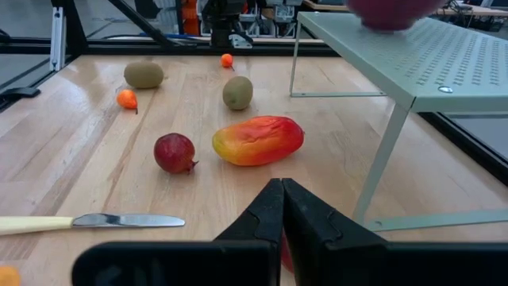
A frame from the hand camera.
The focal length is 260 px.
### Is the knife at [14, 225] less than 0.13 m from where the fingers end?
No

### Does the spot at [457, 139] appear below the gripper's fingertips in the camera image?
No.

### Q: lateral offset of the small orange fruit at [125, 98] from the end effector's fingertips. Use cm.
23.5 cm to the left, approximately.

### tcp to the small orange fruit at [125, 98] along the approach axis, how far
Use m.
Approx. 0.341 m.

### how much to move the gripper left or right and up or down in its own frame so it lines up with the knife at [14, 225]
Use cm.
Shift 24.3 cm to the left and 10.4 cm down.

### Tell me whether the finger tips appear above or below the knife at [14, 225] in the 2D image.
The finger tips appear above the knife at [14, 225] in the 2D image.

